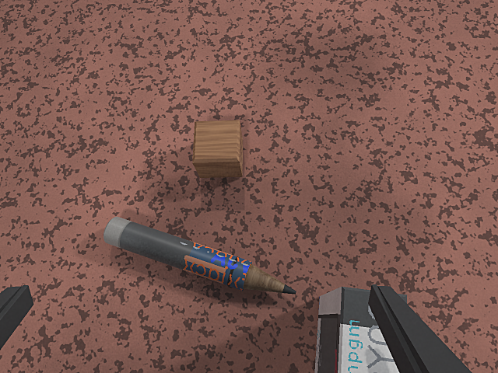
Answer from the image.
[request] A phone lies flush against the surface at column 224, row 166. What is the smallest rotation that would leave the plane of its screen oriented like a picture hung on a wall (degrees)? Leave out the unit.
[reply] 0
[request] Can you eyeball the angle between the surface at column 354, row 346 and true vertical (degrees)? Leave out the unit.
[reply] 90
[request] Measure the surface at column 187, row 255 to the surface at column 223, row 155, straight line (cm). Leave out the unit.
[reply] 5
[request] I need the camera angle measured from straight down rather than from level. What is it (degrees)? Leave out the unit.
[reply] 20
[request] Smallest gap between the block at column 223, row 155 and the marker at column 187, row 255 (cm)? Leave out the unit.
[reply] 3
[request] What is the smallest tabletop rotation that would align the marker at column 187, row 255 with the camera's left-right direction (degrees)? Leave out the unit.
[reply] 19
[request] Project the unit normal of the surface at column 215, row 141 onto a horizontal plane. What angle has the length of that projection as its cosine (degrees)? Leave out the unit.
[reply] 90
